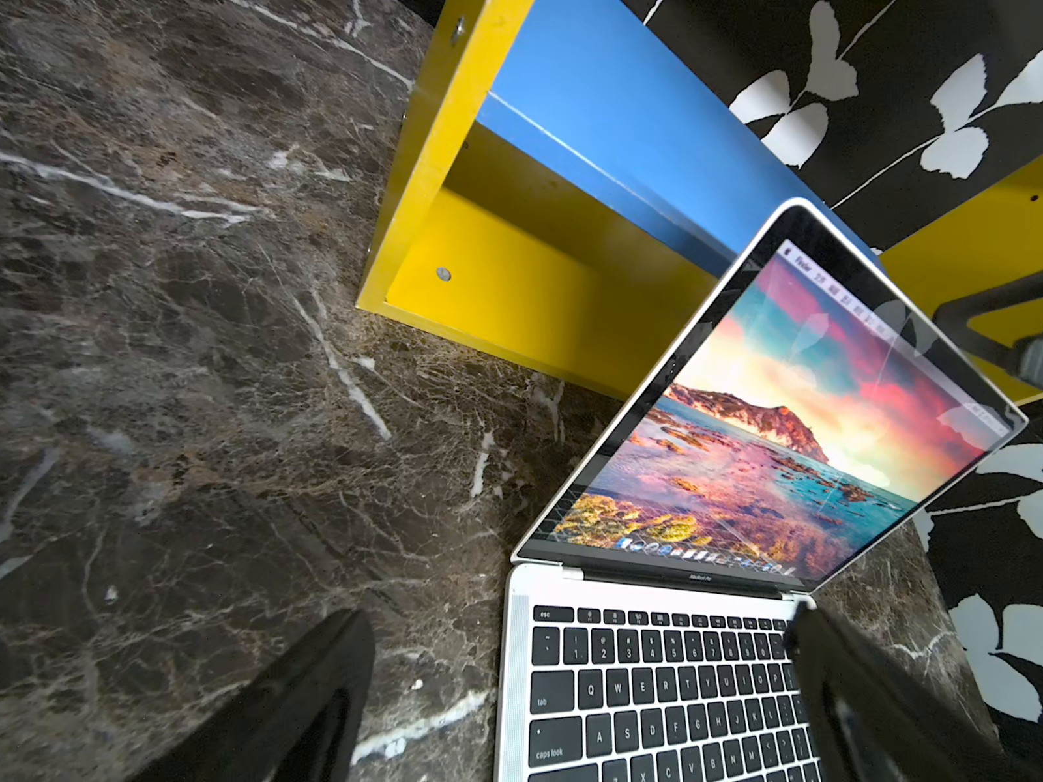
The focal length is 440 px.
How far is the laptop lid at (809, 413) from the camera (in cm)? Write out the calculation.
True size ≈ 19.8 cm
Edges: (654, 578), (912, 305)
Size in pixels = √((912 - 654)² + (578 - 305)²) = 376 px
Distance = focal length · true size / size in pixels = 440 · 19.8 / 376 = 23.2 cm
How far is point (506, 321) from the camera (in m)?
0.299
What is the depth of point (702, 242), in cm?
21.7
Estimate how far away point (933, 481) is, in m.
0.266
